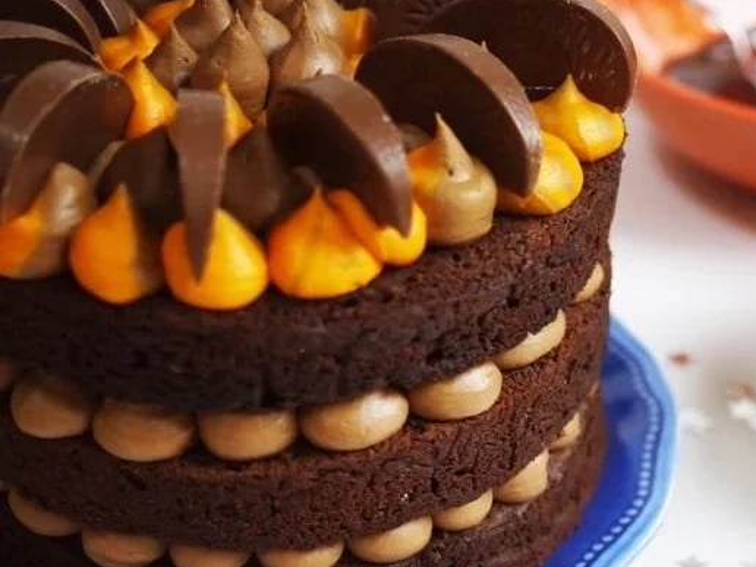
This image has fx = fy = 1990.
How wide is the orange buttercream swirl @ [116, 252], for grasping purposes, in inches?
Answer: 1.1
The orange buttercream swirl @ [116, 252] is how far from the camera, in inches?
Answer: 18.4
